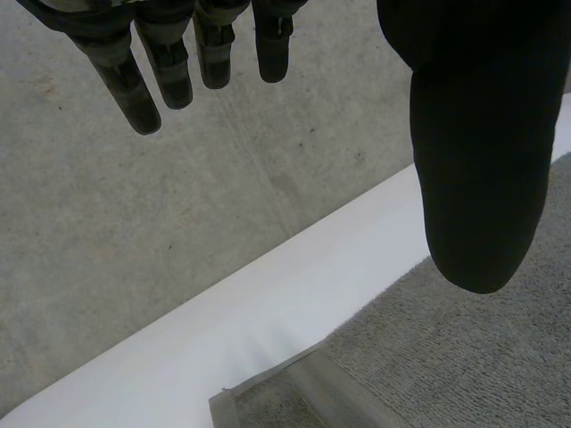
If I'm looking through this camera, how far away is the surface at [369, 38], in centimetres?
around 74 centimetres
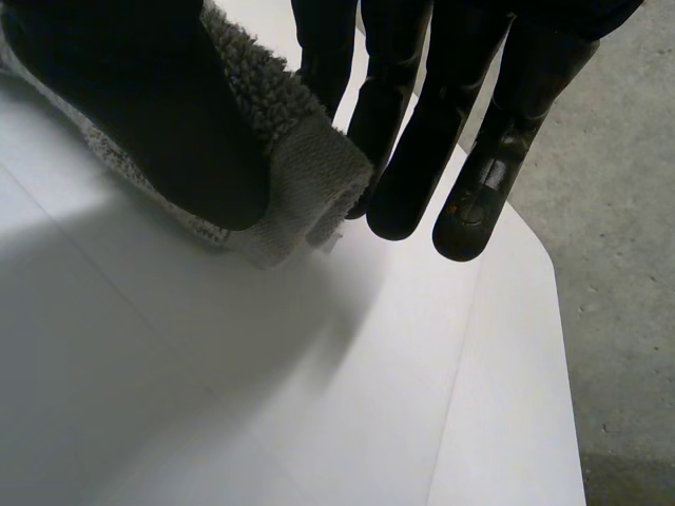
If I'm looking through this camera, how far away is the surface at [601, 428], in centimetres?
around 68 centimetres
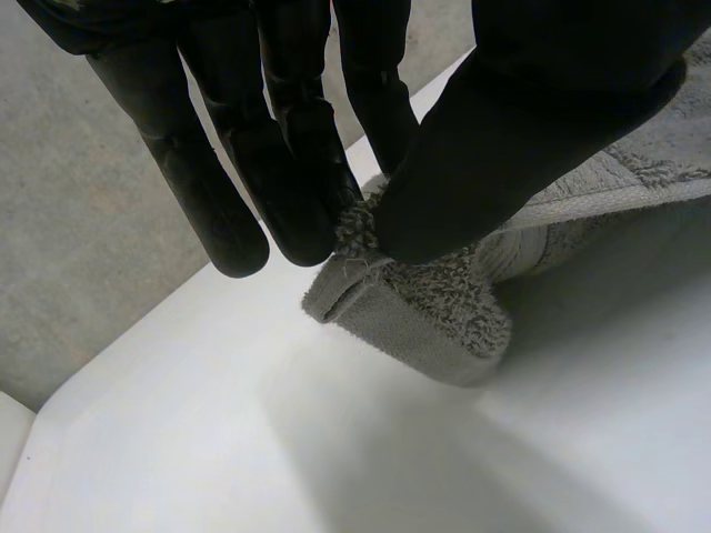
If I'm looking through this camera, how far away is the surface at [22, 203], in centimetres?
around 53 centimetres
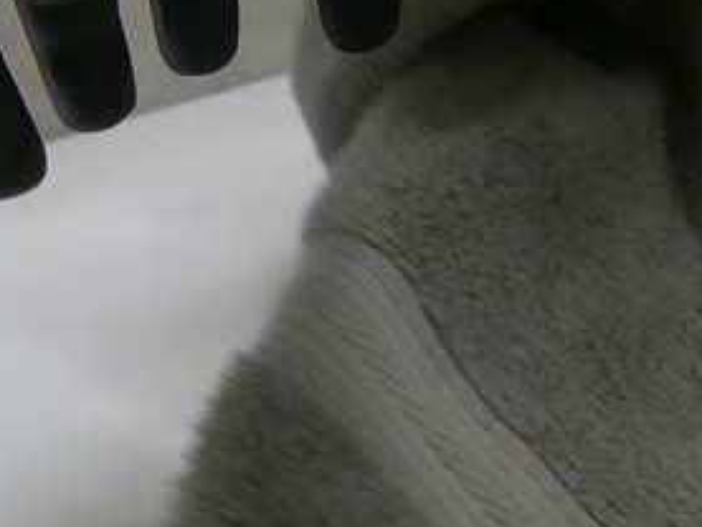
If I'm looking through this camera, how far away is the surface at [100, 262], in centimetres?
around 50 centimetres
